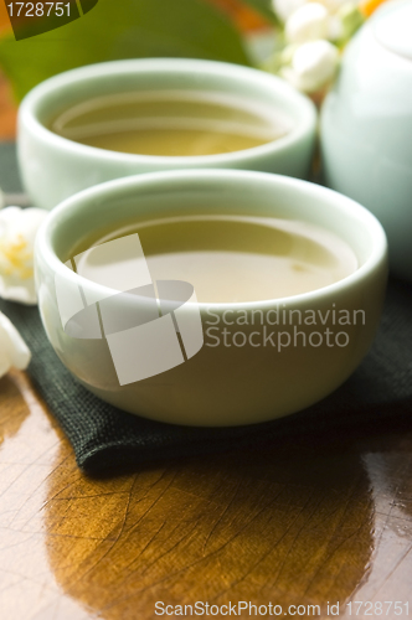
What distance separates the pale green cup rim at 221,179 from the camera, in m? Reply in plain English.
In this image, the depth of the pale green cup rim at 221,179 is roughly 0.281 meters.
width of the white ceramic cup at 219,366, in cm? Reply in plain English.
The breadth of the white ceramic cup at 219,366 is about 7.5 centimeters.
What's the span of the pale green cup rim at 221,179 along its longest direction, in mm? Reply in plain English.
The true length of the pale green cup rim at 221,179, not its pixel size, is 82 millimeters.
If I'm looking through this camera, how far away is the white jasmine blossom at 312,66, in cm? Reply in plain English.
The range from the camera to the white jasmine blossom at 312,66 is 31.4 centimeters.
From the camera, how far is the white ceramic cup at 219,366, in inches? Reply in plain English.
From where the picture was taken, the white ceramic cup at 219,366 is about 9.1 inches away.
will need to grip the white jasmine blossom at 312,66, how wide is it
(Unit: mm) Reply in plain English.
A grasp on the white jasmine blossom at 312,66 requires a jaw opening of about 16 millimeters.
